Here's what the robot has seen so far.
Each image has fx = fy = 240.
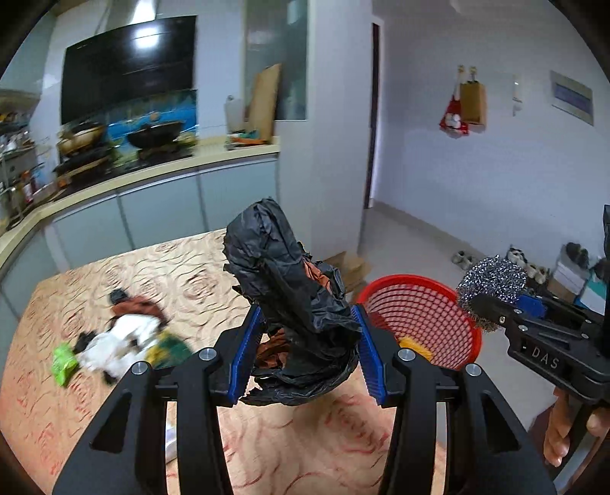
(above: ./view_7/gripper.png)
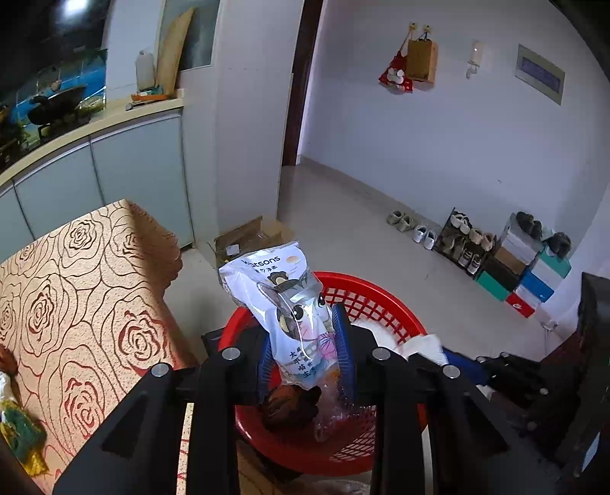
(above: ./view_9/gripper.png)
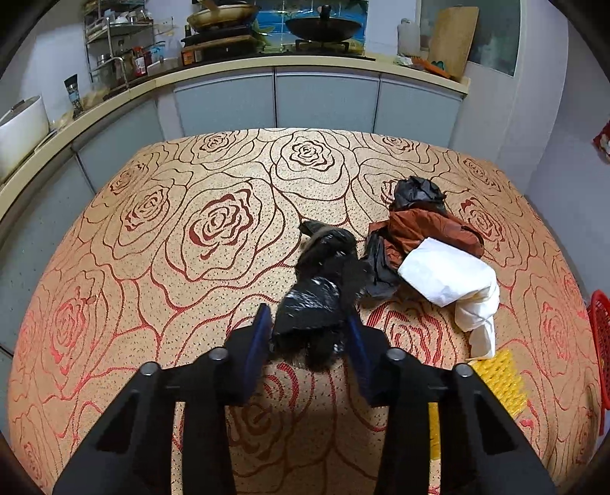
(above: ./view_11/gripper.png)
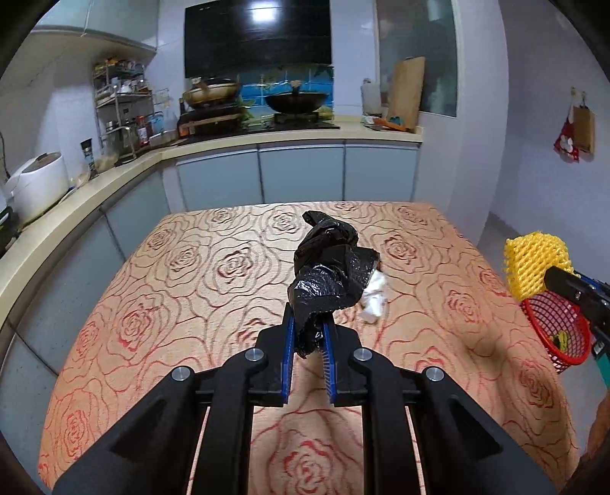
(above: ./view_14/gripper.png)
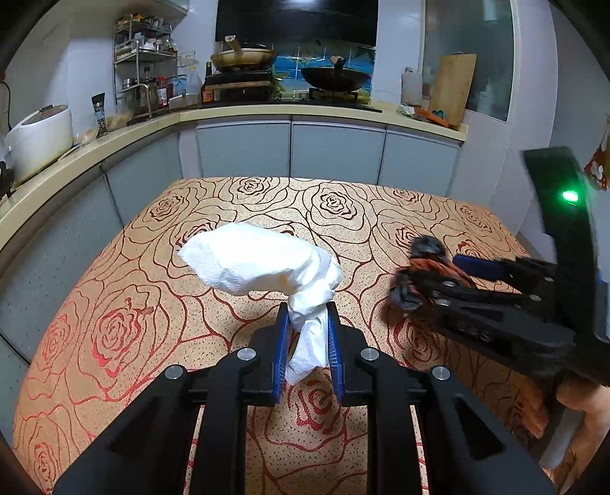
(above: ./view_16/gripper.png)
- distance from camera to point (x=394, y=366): 6.9 cm
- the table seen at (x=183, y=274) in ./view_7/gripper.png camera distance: 37.0 cm
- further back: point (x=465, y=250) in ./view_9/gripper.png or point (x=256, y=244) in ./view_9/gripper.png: point (x=465, y=250) in ./view_9/gripper.png
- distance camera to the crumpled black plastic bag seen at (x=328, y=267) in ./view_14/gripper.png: 10.9 cm
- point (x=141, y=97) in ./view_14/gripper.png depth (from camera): 85.9 cm
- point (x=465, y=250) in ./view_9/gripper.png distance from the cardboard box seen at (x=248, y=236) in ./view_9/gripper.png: 137.3 cm
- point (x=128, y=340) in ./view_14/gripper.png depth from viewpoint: 21.9 cm
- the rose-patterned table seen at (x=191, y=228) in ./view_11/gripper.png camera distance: 18.2 cm
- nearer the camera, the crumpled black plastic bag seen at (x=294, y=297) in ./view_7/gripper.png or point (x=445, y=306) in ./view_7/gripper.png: the crumpled black plastic bag seen at (x=294, y=297) in ./view_7/gripper.png
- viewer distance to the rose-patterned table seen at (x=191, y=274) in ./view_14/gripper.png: 32.4 cm
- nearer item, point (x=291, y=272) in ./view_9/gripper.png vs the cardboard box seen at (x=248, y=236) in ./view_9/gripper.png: point (x=291, y=272) in ./view_9/gripper.png
